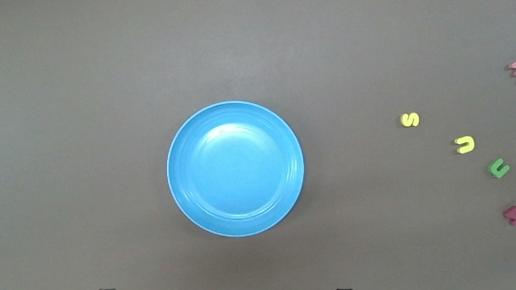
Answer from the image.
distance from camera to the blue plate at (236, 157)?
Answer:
54.9 cm.
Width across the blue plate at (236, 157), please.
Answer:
19.7 cm.
